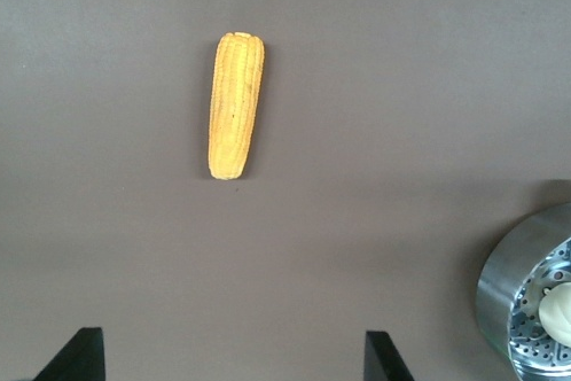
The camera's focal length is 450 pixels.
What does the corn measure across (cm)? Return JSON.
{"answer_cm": 5.0}
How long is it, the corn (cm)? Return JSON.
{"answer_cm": 15.6}
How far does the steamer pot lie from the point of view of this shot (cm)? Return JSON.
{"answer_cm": 49.3}
